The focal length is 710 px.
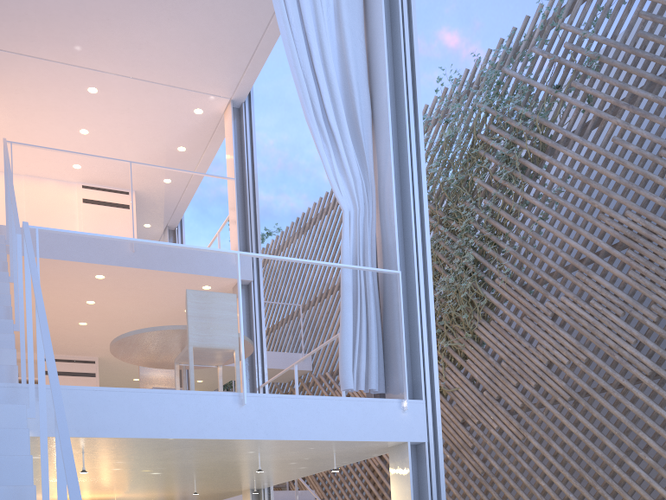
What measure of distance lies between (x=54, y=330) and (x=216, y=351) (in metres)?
3.17

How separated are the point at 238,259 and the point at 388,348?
0.72m

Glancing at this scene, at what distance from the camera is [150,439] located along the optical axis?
2277 millimetres

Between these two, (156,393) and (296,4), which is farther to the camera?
(296,4)

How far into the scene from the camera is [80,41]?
460cm

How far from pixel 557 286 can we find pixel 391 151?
6.34 ft

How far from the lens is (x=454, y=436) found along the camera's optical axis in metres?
5.04

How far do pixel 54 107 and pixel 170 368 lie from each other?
2464 mm

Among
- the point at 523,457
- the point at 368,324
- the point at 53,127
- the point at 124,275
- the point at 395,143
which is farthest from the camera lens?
the point at 523,457

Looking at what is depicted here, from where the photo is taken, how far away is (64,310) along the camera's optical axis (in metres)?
5.00

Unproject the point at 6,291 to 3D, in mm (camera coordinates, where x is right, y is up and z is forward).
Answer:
(-1508, -174, 3386)

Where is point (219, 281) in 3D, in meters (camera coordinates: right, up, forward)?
(-0.72, -0.19, 4.73)

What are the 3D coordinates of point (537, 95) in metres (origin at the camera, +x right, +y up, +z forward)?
(1.28, 0.89, 5.19)

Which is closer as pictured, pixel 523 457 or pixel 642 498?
pixel 642 498

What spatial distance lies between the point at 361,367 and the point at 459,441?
2.44m

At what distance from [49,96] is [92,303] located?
125 centimetres

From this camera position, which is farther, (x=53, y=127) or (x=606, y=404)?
(x=53, y=127)

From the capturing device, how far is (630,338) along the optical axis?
405 cm

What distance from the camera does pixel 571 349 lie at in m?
4.37

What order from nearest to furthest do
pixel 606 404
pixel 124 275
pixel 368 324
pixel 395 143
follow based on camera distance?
pixel 368 324, pixel 395 143, pixel 606 404, pixel 124 275

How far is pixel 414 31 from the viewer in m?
3.39

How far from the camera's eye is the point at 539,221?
4832mm

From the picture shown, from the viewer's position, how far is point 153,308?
16.7ft
